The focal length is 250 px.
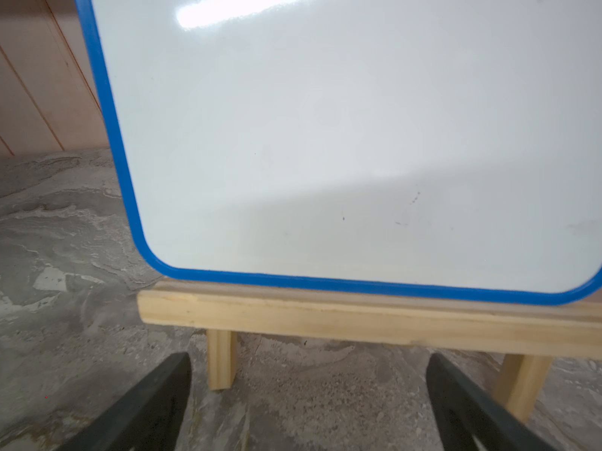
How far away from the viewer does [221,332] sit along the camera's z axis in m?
0.153

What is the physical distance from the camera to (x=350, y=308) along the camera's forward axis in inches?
4.10

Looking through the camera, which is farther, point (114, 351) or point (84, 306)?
point (84, 306)

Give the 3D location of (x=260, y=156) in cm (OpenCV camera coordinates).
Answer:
(-1.6, -2.6, 10.2)

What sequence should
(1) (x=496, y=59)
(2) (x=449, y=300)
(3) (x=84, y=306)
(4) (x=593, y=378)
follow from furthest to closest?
(3) (x=84, y=306) > (4) (x=593, y=378) > (2) (x=449, y=300) > (1) (x=496, y=59)

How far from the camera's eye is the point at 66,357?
0.191m

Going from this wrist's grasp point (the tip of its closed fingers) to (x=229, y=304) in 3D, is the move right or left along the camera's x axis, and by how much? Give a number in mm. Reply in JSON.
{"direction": "left", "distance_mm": 35}

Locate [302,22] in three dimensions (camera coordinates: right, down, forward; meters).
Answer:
(0.001, -0.064, 0.085)

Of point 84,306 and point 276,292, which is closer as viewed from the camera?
point 276,292

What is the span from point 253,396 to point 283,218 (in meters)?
0.125

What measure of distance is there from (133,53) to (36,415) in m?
0.216

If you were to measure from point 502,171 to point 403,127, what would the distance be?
0.042 metres

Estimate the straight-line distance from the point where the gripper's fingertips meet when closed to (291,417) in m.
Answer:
0.091

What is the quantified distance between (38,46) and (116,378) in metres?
0.407

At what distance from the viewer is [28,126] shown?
385 millimetres

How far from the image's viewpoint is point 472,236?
0.103 metres

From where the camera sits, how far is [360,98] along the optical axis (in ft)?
0.297

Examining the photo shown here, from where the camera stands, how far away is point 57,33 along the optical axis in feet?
1.076

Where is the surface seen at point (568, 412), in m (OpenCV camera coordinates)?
(0.171, 0.111, 0.156)

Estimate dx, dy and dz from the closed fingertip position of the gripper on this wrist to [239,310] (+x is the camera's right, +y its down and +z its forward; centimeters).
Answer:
(-3.0, -1.6, 1.5)

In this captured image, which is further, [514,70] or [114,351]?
[114,351]

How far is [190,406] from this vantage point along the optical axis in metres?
0.084

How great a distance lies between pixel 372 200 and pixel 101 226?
305mm

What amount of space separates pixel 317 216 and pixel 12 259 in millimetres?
323

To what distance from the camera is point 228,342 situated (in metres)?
0.157

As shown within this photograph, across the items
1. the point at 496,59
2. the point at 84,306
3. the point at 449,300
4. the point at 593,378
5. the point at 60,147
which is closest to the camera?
the point at 496,59

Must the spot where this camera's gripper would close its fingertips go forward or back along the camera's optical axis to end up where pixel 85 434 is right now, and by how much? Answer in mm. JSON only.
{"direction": "back", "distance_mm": 42}
